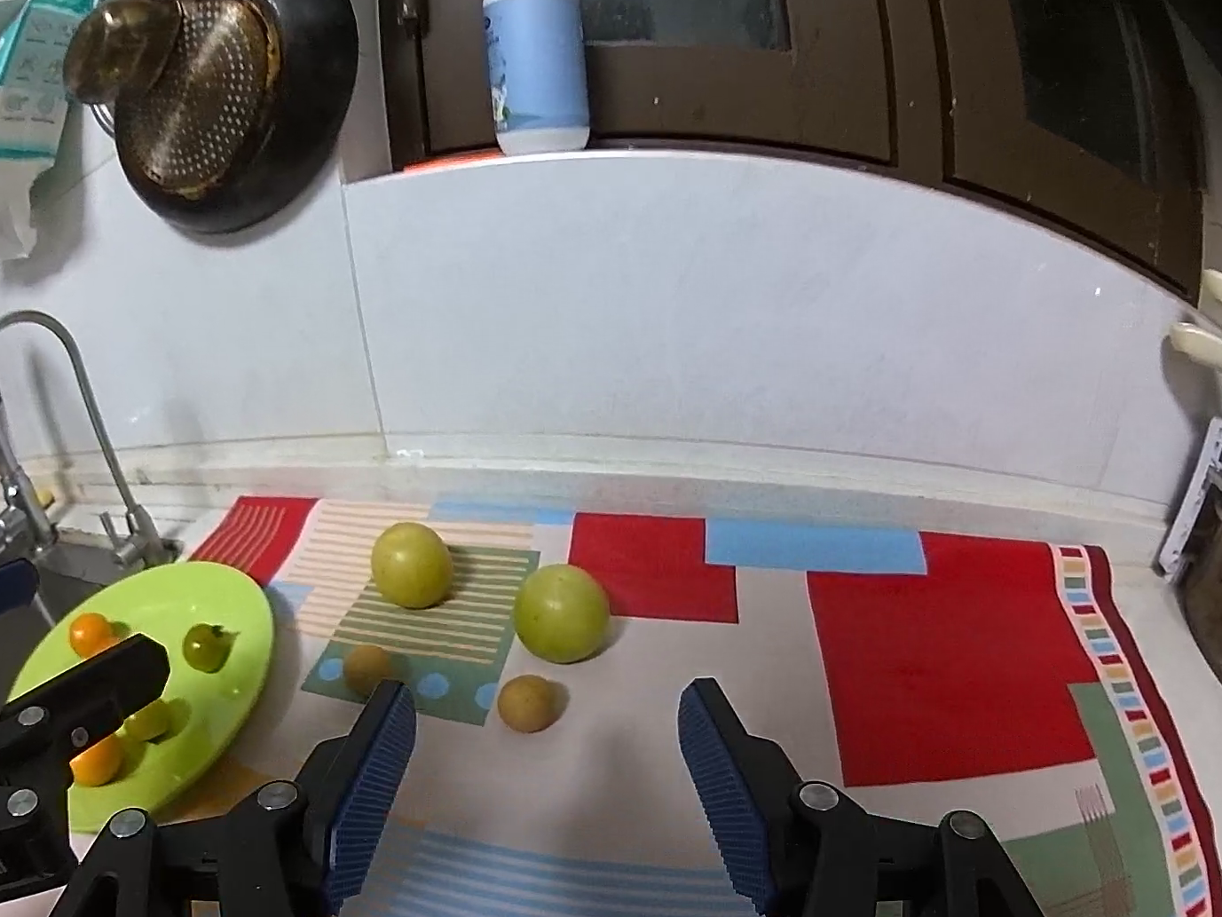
Tell me how wide the green tomato @ (561, 604) is. Answer: 4.7 centimetres.
Which one is closer to the lens, the green tomato @ (561, 604) or the lime-green plastic plate @ (161, 601), in this image? Answer: The green tomato.
Could you check which is nearer to the camera, the orange @ (106, 757) or the chrome tap @ (141, 544)? Answer: The orange.
Distance, the orange @ (106, 757) to the lime-green plastic plate @ (161, 601)? Answer: 14.7 centimetres.
